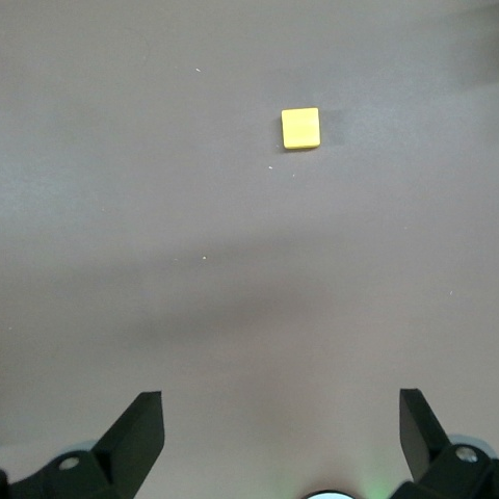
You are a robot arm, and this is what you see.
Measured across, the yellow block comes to five centimetres.
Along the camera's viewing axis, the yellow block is fifty-four centimetres out.
